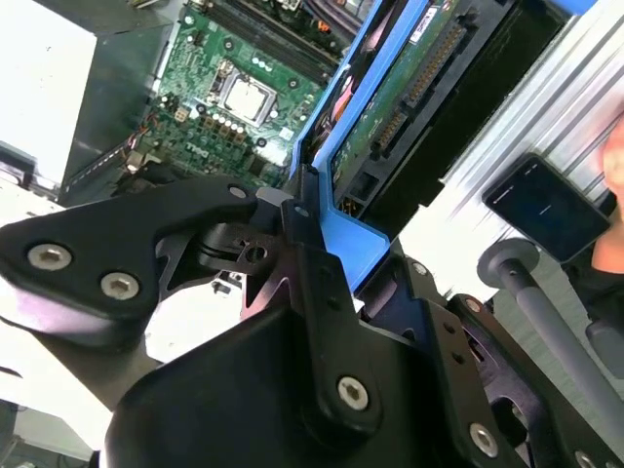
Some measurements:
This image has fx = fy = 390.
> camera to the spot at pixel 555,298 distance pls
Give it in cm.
162.7
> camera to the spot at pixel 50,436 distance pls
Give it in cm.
213.0
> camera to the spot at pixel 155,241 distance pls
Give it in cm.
8.1
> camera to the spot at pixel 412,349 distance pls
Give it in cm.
9.2
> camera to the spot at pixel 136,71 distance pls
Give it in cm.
36.2
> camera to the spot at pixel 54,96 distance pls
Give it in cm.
28.2
